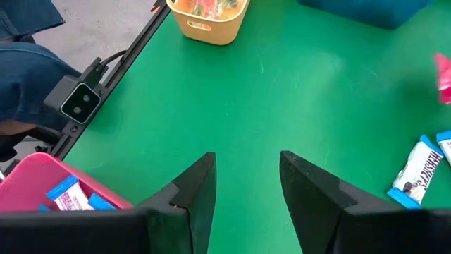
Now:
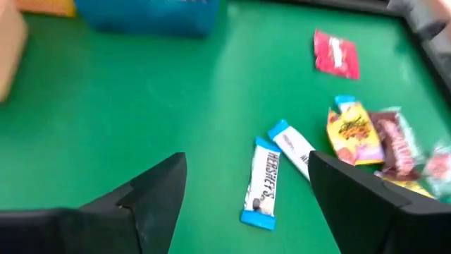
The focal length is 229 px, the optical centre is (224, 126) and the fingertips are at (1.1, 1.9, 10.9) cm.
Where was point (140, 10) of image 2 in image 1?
[344, 0]
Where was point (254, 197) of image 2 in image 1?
[407, 181]
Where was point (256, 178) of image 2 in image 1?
[411, 167]
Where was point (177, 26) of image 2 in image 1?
[373, 14]
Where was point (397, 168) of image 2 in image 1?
out of view
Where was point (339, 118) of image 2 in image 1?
out of view
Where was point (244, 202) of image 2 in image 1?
[393, 181]
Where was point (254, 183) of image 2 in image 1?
[408, 170]
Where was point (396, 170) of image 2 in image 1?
out of view
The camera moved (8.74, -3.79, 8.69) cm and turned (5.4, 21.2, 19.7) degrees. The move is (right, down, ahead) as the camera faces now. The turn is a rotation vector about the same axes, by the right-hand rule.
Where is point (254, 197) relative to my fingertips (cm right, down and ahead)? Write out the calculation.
Match in image 1: (407, 181)
Lens distortion: small
Without the rotation = (407, 181) rotated by (-5.4, -21.2, -19.7) degrees = (308, 150)
Disparity in x = 308 - 254 = 54 px
Pixels from centre = 308 - 224 = 84 px
Depth = (focal length * move right - pixels from centre * move ahead) / disparity = (229 * 8.74 - 84 * 8.69) / 54 = (2001.46 - 729.96) / 54 = 1271.5 / 54 = 23.5 cm
Right of the camera = (x - centre x) * depth / focal length = (254 - 224) * 23.5 / 229 = 3.1 cm
Down from the camera = (y - centre y) * depth / focal length = (197 - 126) * 23.5 / 229 = 7.3 cm
From the fingertips = (right, down, depth) - fingertips = (3.1, 7.3, 23.5) - (1.1, 1.9, 10.9) = (2.0, 5.4, 12.6) cm
Between the fingers? no
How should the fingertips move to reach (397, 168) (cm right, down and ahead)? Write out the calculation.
Match in image 1: out of view, so can't triangulate
Estimated depth ≈ 26.6 cm
Right of the camera ≈ 20.4 cm
Down from the camera ≈ 5.0 cm
From the fingertips = (right, down, depth) - fingertips = (20.4, 5.0, 26.6) - (1.1, 1.9, 10.9) = (19.3, 3.1, 15.7) cm
Between the fingers? no
